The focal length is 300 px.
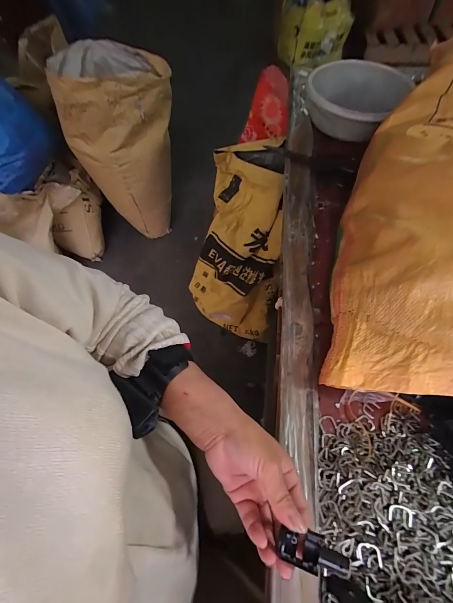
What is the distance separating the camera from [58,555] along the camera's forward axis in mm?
152

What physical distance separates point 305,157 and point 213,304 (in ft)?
2.133

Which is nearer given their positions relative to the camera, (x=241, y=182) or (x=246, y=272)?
(x=241, y=182)

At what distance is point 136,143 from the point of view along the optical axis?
115.2 centimetres

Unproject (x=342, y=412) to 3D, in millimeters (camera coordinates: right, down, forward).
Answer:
(138, 132, 354)

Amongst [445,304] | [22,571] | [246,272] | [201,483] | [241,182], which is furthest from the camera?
[246,272]

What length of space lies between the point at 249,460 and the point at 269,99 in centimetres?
104.0

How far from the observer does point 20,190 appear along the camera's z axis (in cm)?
104.6

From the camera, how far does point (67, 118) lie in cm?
101.2

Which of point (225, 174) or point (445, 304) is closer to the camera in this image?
point (445, 304)

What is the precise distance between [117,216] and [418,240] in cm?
134.1

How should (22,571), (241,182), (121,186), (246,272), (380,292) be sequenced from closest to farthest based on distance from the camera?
1. (22,571)
2. (380,292)
3. (241,182)
4. (246,272)
5. (121,186)

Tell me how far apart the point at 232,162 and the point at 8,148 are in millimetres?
754

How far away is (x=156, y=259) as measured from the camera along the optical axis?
4.656 ft

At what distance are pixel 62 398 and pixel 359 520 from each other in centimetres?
29.3

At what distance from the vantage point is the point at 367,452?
322 mm

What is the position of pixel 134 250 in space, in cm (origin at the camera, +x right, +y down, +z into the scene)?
(-44.3, -24.5, 143.0)

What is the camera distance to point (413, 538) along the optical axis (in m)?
0.267

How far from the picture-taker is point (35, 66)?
142.1 centimetres

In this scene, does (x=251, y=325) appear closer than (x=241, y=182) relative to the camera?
No

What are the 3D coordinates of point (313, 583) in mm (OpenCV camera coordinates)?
(79, 258, 272)

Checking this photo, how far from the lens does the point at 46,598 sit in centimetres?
14.1

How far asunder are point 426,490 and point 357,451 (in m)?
0.065
